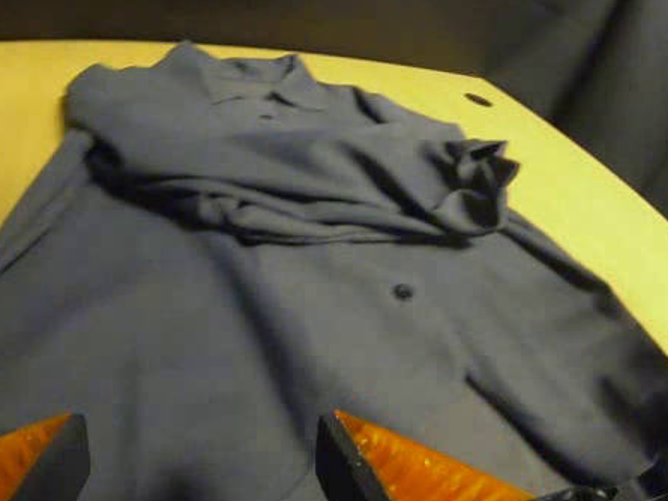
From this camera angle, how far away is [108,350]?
220mm

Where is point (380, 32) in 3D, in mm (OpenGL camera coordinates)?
(98, 411, -738)

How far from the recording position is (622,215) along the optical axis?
0.611 m

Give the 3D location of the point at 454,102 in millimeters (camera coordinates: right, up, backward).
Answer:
(207, 263, -736)

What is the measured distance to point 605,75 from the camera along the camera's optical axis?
82.6 centimetres

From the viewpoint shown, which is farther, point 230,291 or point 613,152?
point 613,152

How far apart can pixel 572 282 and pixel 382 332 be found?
7.61 inches

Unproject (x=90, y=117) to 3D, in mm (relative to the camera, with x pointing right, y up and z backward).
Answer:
(-189, 120, -330)

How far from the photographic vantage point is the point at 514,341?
298mm

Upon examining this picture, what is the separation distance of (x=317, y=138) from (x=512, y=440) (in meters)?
0.271

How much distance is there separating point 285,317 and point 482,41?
2.624ft

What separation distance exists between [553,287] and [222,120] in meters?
0.310

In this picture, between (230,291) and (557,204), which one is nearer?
(230,291)

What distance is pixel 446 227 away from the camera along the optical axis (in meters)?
0.337

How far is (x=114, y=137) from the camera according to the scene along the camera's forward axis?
313mm

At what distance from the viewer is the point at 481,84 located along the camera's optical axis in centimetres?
88.1

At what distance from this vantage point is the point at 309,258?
30.8 centimetres

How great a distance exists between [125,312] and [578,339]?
1.004 feet

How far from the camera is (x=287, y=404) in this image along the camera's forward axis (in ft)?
0.735

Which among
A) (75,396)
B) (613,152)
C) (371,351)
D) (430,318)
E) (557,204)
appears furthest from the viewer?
(613,152)

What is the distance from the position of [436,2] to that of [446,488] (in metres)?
0.807

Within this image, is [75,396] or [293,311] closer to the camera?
[75,396]

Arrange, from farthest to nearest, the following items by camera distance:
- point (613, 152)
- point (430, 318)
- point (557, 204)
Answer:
point (613, 152) > point (557, 204) > point (430, 318)
